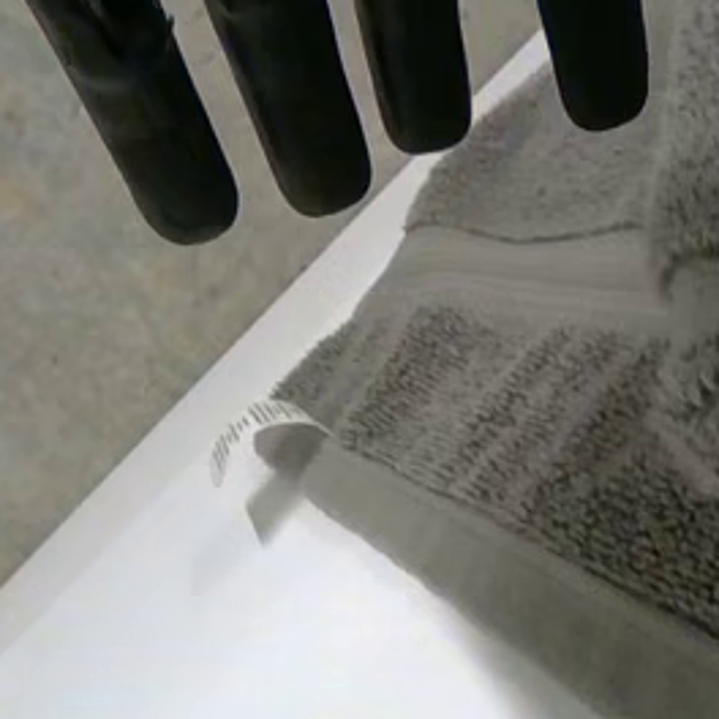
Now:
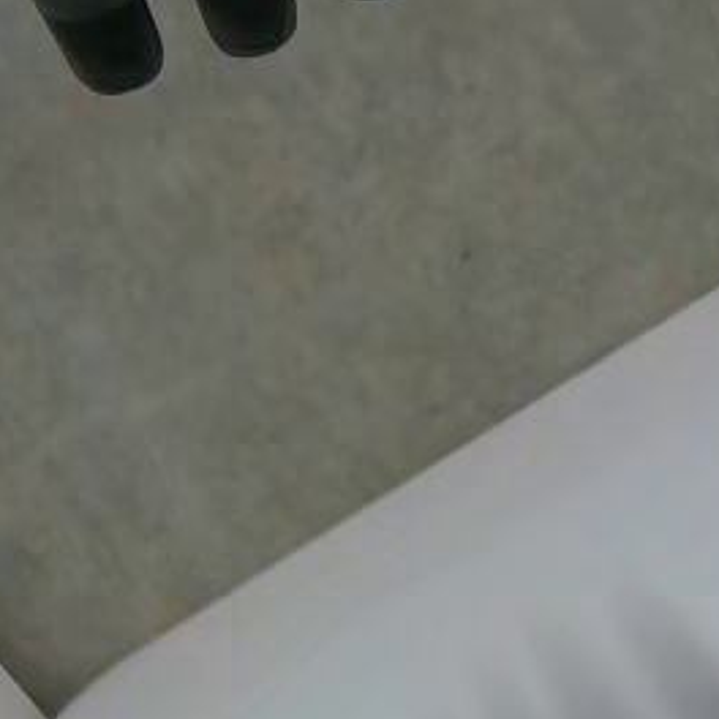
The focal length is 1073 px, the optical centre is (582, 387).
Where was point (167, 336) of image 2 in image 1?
out of view
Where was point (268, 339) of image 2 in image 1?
[18, 260]
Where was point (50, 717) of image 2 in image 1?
out of view
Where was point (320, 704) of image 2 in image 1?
[134, 576]
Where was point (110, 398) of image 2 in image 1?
out of view
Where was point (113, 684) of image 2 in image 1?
out of view
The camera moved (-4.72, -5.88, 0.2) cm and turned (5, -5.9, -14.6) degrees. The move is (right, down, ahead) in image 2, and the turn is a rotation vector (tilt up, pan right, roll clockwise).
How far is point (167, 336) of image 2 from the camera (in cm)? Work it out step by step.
Same point in image 1: out of view, so can't triangulate
Depth ≈ 61.3 cm
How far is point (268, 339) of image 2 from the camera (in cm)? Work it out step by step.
Same point in image 1: (18, 260)
Lens distortion: small
Corrected for the turn = (18, 260) rotated by (-5, 5.9, 14.6) degrees = (192, 240)
Disparity in y = 240 - 339 = -99 px
Pixels from centre = 240 - 387 = -147 px
Depth = (focal length × move down - pixels from centre × move ahead) / disparity = (1073 × (-5.88) - (-147) × 0.2) / (-99) = (-6309.24 - (-29.4)) / (-99) = -6279.84 / (-99) = 63.4 cm
